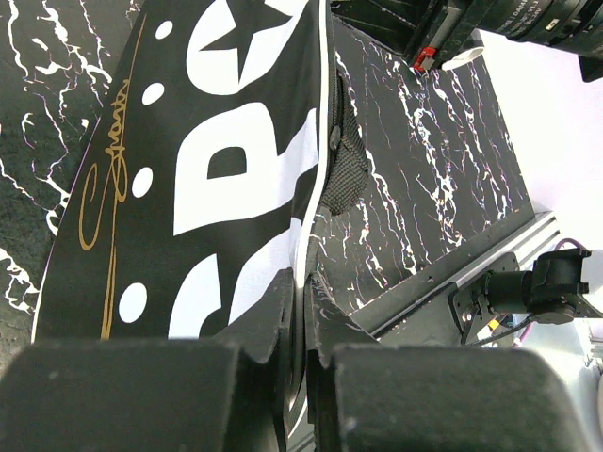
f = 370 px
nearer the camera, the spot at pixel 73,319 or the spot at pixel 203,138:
spot at pixel 203,138
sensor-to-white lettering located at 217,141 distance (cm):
19.1
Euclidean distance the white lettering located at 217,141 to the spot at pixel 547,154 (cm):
76.3
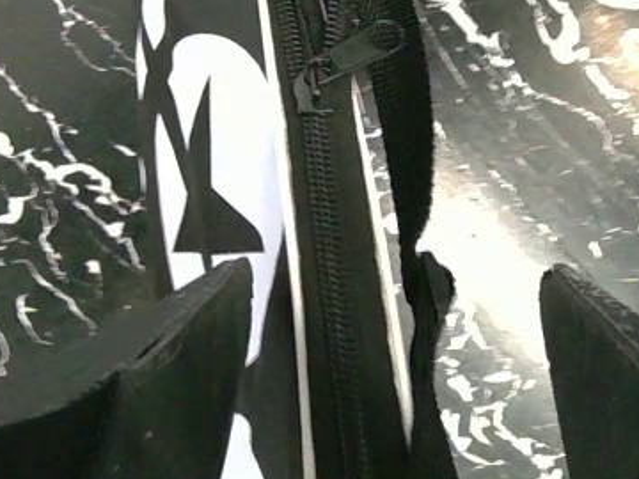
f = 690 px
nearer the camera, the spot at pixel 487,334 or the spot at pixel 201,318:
spot at pixel 201,318
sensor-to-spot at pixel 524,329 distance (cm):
35.1
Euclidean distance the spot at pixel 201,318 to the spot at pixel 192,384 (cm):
1.0
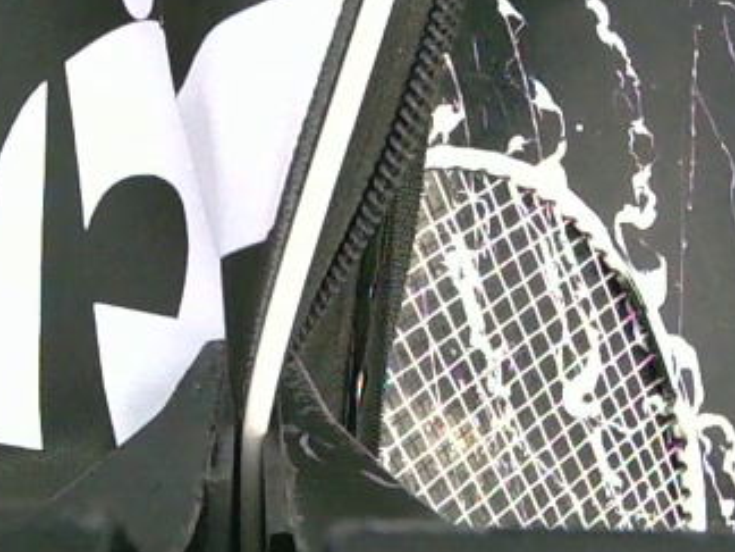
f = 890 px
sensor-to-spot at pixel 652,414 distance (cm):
34.7
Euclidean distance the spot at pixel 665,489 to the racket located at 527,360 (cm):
8.3
